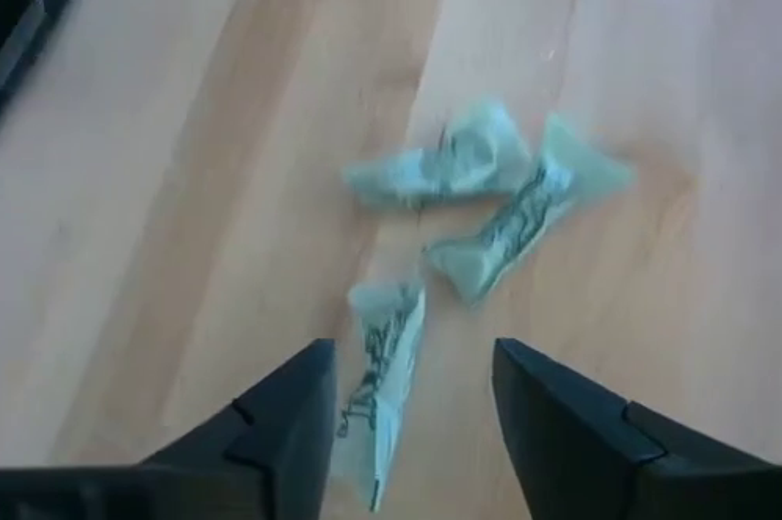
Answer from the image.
L/R offset to the pale green packet at (477, 166) from the tips in cm?
=> right by 1.8 cm
What advance is still needed to bring the fingertips level with the pale green packet at (477, 166) in cm?
=> about 5.5 cm
